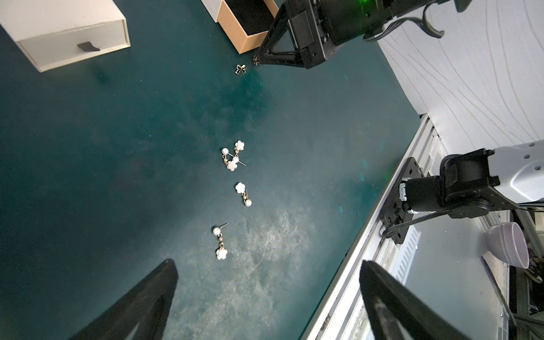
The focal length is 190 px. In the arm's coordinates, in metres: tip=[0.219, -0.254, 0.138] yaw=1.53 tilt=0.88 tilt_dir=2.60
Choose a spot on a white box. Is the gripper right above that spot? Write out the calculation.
White box: pixel (48, 26)
Going straight down, the gripper lands at: (210, 247)
Offset right in the image ≈ -0.140 m
Offset up in the image ≈ 0.153 m
Image right, in the arm's axes = (cos(yaw), sin(yaw)) = (cos(1.53), sin(1.53)) = (0.041, 0.999)
Image up, in the arm's axes = (-sin(yaw), cos(yaw)) = (-0.999, 0.041)
Move = offset right * image right + offset up * image up = -0.140 * (0.041, 0.999) + 0.153 * (-0.999, 0.041) = (-0.159, -0.134) m
Target = tip + move = (0.219, -0.254) + (-0.159, -0.134) = (0.060, -0.388) m
Distance to move = sqrt((-0.159)^2 + (-0.134)^2) = 0.208 m
Lined up (within 0.02 m)? 0.208 >= 0.02, so no
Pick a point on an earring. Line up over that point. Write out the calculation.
Earring: pixel (240, 187)
Going straight down, the gripper lands at: (210, 247)
Offset right in the image ≈ 0.030 m
Offset up in the image ≈ 0.063 m
Image right, in the arm's axes = (cos(yaw), sin(yaw)) = (cos(1.53), sin(1.53)) = (0.041, 0.999)
Image up, in the arm's axes = (-sin(yaw), cos(yaw)) = (-0.999, 0.041)
Move = offset right * image right + offset up * image up = 0.030 * (0.041, 0.999) + 0.063 * (-0.999, 0.041) = (-0.062, 0.033) m
Target = tip + move = (0.219, -0.254) + (-0.062, 0.033) = (0.157, -0.221) m
Distance to move = sqrt((-0.062)^2 + 0.033^2) = 0.070 m
Lined up before moving (within 0.02 m)? 0.070 >= 0.02, so no
